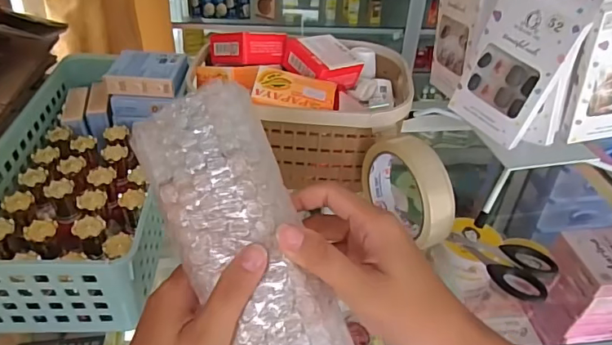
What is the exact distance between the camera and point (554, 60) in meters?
0.360

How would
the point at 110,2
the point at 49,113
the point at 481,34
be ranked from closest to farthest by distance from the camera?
the point at 481,34 < the point at 49,113 < the point at 110,2

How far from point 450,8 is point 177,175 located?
0.314 meters

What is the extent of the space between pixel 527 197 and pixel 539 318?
22.2cm

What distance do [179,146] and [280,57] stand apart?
0.855ft

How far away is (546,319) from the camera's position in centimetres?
56.7

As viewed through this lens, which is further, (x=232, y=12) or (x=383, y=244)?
(x=232, y=12)

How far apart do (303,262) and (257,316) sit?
36mm

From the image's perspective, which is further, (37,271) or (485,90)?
(485,90)

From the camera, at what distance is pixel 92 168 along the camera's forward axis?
410 mm

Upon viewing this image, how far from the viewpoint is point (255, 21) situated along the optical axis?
182.5cm

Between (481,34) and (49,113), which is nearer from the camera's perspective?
(481,34)

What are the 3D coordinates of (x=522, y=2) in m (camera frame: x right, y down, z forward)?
(0.162, -0.127, 0.363)

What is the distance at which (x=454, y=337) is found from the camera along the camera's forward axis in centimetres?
25.5

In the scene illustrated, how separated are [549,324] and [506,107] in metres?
0.297

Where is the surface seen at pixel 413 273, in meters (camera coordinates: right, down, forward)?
(0.058, 0.054, 0.262)

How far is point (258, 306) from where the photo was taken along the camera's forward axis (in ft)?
0.830

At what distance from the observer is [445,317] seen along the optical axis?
25.7 centimetres

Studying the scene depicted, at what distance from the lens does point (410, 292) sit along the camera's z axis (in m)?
0.257

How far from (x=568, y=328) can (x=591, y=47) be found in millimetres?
310

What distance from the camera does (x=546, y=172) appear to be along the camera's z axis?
0.720 metres

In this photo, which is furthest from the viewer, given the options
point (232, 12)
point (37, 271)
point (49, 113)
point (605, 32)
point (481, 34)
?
point (232, 12)

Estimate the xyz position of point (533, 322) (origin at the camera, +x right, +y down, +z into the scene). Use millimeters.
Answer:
(274, 181, 585)
